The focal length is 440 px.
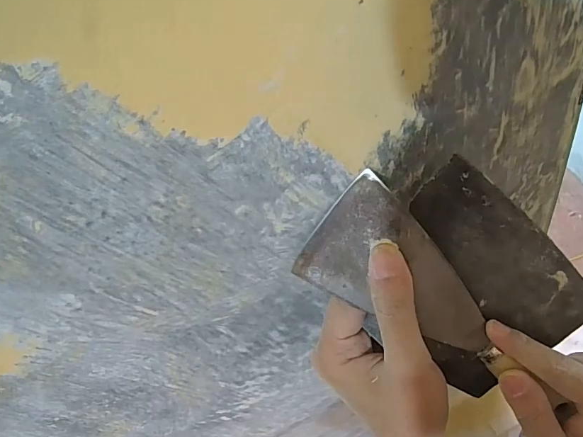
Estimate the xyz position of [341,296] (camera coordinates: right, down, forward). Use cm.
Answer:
(2.8, 4.4, 24.5)

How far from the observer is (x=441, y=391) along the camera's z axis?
0.735ft

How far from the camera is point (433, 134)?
0.226m

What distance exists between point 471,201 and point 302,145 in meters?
0.102

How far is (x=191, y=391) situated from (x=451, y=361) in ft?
0.679

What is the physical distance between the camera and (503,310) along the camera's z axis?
0.231 meters

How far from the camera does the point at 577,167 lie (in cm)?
171.0

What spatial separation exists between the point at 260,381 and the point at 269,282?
0.154 meters

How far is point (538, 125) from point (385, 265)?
148 millimetres

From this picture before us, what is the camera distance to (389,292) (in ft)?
0.731

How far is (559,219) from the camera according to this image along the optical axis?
1.667 meters

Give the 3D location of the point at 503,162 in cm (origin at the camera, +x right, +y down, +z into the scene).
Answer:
(14.3, -4.3, 27.5)

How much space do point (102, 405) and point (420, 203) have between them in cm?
26.2

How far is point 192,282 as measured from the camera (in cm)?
23.4

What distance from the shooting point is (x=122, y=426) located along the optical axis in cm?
32.0

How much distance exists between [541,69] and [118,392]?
0.345 metres

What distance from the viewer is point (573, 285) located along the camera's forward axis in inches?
8.64

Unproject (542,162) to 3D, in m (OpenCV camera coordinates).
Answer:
(0.189, -0.049, 0.296)
